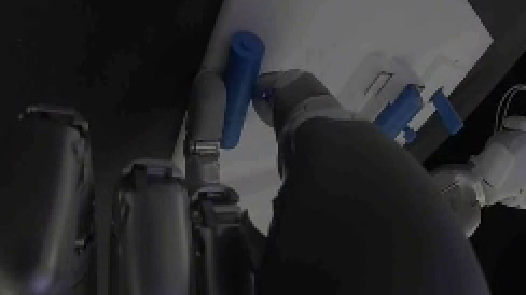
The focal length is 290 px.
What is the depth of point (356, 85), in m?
0.183
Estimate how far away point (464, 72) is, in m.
0.313
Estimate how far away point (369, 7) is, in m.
0.141
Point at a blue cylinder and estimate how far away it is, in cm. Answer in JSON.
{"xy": [246, 48], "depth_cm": 11.3}
